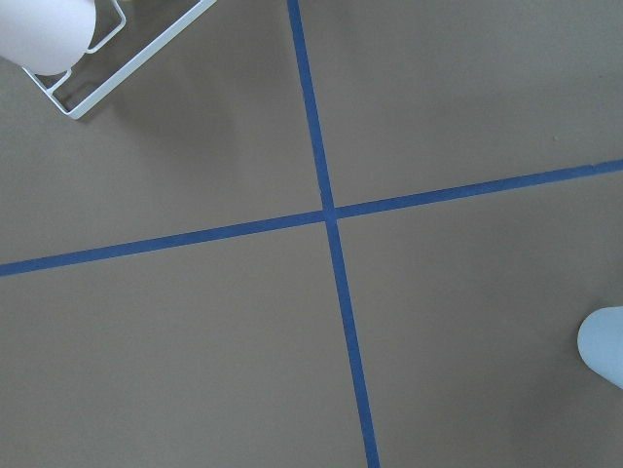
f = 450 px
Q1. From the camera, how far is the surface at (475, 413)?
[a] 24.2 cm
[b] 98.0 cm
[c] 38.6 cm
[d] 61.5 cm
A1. [c]

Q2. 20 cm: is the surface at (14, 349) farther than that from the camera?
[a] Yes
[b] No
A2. [a]

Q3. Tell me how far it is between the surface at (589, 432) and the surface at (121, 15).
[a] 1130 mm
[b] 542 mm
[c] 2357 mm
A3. [b]

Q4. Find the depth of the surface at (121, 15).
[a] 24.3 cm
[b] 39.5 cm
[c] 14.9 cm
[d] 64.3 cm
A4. [b]

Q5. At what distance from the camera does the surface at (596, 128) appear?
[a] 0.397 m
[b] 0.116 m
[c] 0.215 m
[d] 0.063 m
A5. [a]

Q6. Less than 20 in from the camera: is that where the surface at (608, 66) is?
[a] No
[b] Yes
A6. [b]

